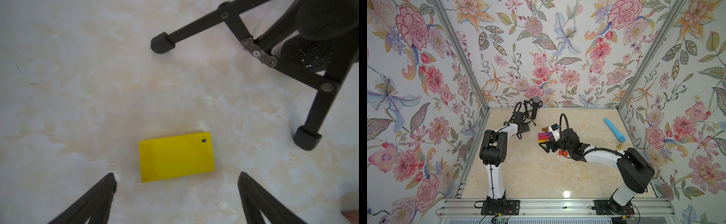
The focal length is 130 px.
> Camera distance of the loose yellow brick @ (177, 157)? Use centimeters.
The loose yellow brick @ (177, 157) sits 10.2 centimetres from the camera.
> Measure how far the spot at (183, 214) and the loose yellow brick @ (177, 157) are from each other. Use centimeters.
The spot at (183, 214) and the loose yellow brick @ (177, 157) sit about 5.1 centimetres from each other.
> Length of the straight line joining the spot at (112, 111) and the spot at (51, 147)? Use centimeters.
In the real scene, the spot at (112, 111) and the spot at (51, 147) are separated by 5.7 centimetres, point to point.
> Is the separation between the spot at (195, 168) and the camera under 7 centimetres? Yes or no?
No
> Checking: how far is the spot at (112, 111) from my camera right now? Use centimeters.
From the look of it, the spot at (112, 111) is 11.6 centimetres from the camera.
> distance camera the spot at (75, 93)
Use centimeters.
The camera is separated from the spot at (75, 93) by 11.6 centimetres.
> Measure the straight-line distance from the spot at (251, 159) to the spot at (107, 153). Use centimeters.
The actual distance between the spot at (251, 159) and the spot at (107, 153) is close to 13.3 centimetres.
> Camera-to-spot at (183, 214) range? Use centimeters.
The z-distance from the camera to the spot at (183, 214) is 11.1 centimetres.
